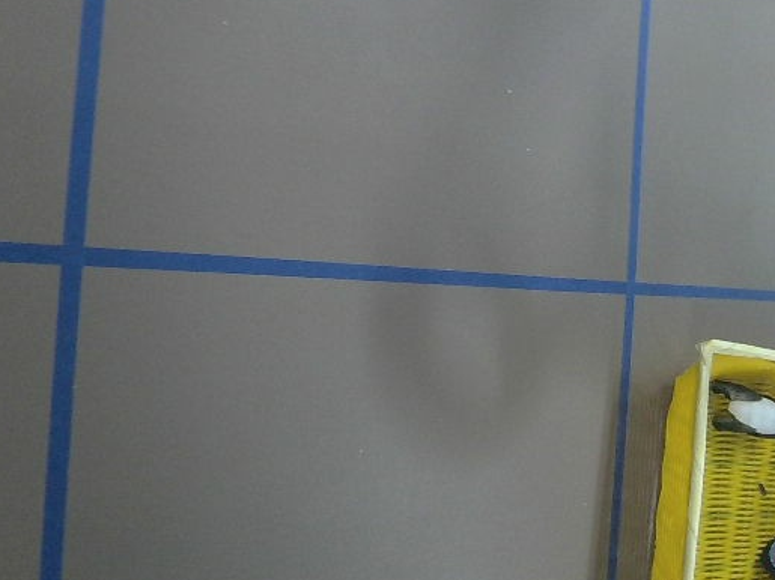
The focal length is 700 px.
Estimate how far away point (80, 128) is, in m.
0.360
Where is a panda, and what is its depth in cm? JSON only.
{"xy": [757, 415], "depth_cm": 56.9}
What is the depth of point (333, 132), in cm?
43.0
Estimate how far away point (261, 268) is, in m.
0.408
